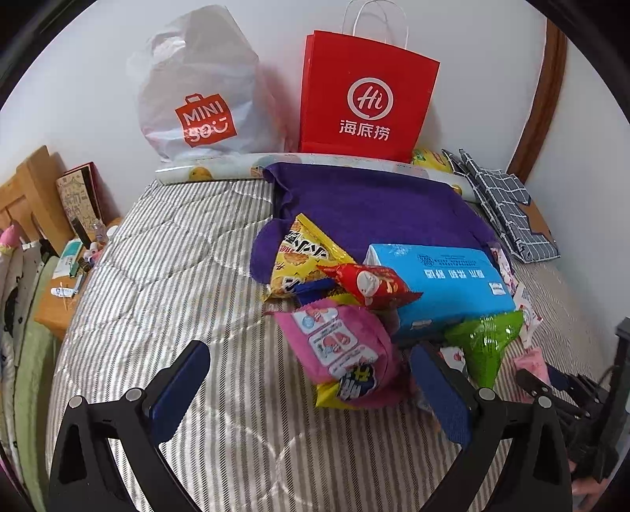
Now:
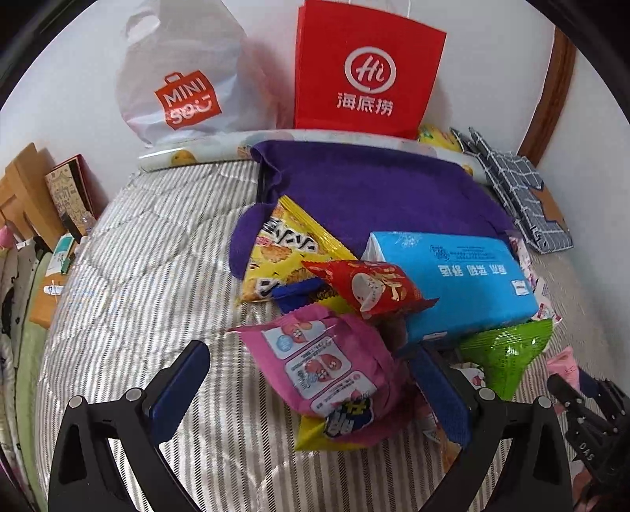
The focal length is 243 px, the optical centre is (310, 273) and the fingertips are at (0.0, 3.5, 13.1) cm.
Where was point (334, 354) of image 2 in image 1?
[344, 332]
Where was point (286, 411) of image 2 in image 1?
[301, 389]
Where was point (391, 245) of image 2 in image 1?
[385, 254]
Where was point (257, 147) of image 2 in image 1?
[269, 168]
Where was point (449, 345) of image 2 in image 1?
[436, 334]
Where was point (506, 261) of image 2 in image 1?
[485, 267]
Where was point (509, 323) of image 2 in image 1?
[487, 316]
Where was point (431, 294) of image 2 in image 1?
[417, 289]
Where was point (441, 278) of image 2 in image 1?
[426, 279]
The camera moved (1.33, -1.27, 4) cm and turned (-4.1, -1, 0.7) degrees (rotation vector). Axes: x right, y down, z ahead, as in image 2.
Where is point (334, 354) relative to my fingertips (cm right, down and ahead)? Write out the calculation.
Same point in image 1: (344, 332)
Lens distortion: small
Corrected for the turn = (344, 332) rotated by (4.1, 1, -0.7) degrees = (348, 314)
Shift in y = 314 − 354 = -40 px
Pixels from centre = 314 − 273 = 41 px
Depth = (focal length × move down − pixels from centre × move ahead) ÷ shift = (243 × (-1.27) − 41 × 4) ÷ (-40) = (-308.61 − 164) ÷ (-40) = -472.61 ÷ (-40) = 11.8 cm
Right of the camera ≈ 1.2 cm
Down from the camera ≈ 4.1 cm
Offset = (right, down, depth) − fingertips = (1.2, 4.1, 11.8) − (0.0, 3.5, 13.1) = (1.2, 0.6, -1.3) cm
Between the fingers? yes
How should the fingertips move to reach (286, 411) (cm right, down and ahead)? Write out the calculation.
Same point in image 1: (301, 389)
Lens distortion: too large to triangulate
Depth ≈ 14.2 cm
Right of the camera ≈ -1.6 cm
Down from the camera ≈ 9.1 cm
Offset = (right, down, depth) − fingertips = (-1.6, 9.1, 14.2) − (0.0, 3.5, 13.1) = (-1.6, 5.6, 1.1) cm
Between the fingers? no
